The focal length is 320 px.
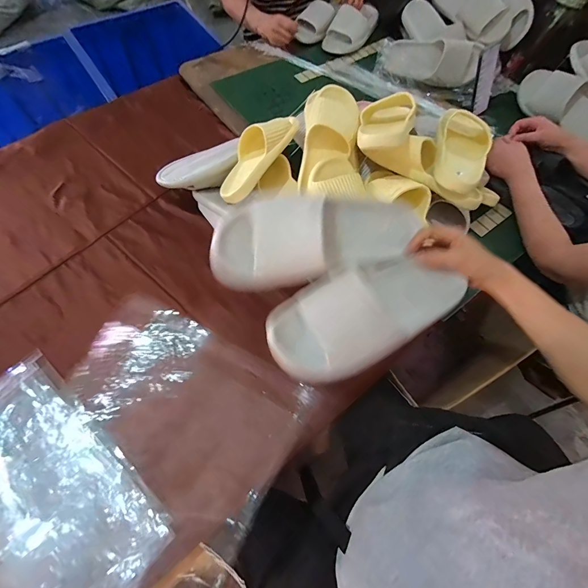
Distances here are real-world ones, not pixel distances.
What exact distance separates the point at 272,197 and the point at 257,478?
1.798ft

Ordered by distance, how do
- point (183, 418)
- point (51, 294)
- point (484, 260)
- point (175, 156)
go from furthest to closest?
point (175, 156) > point (51, 294) > point (484, 260) > point (183, 418)

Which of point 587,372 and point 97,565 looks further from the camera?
point 97,565

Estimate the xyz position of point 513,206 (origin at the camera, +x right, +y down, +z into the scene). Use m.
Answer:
(0.521, -0.206, 0.748)

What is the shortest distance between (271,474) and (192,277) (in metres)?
0.411

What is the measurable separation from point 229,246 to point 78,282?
441 mm

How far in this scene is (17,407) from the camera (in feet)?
1.736

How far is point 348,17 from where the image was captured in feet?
3.246

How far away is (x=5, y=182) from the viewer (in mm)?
749

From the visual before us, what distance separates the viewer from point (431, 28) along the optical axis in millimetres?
977

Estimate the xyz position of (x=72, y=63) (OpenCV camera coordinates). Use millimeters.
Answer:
(-908, -945, 1297)

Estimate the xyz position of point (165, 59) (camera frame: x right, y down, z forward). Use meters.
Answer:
(-0.590, -1.078, 1.451)

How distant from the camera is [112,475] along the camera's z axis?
1.648 ft

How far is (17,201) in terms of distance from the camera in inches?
28.30

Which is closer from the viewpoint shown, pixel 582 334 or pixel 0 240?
pixel 582 334

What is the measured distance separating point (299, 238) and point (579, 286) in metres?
0.685

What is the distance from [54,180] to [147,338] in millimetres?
629

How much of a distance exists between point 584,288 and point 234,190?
77.4cm

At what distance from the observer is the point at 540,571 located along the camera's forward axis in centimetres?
19.7

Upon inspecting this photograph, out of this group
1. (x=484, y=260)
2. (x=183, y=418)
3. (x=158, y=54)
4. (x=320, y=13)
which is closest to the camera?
(x=183, y=418)

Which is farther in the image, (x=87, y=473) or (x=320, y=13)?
(x=320, y=13)

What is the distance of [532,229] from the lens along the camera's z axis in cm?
70.3

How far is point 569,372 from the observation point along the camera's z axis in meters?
0.389
